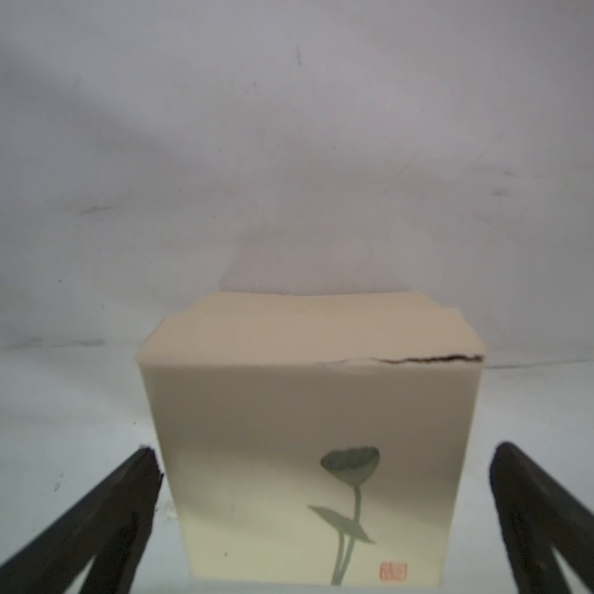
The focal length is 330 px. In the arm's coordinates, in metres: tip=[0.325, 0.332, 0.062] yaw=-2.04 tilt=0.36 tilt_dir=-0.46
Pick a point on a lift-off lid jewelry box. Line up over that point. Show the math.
Lift-off lid jewelry box: pixel (308, 411)
Going straight down, the gripper lands at: (321, 474)
Offset right in the picture ≈ -0.004 m
Offset up in the picture ≈ 0.021 m
Picture right, in the arm's axes = (cos(yaw), sin(yaw)) = (cos(-2.04), sin(-2.04)) = (-0.452, -0.892)
Picture up, in the arm's axes = (-sin(yaw), cos(yaw)) = (0.892, -0.452)
Move = offset right · picture right + offset up · picture up = -0.004 · (-0.452, -0.892) + 0.021 · (0.892, -0.452) = (0.021, -0.006) m
Goal = tip + move = (0.325, 0.332) + (0.021, -0.006) = (0.346, 0.326) m
Length of the move = √(0.021² + (-0.006)²) = 0.022 m
Lined up to begin with (within 0.02 m)? 0.022 ≥ 0.02, so no
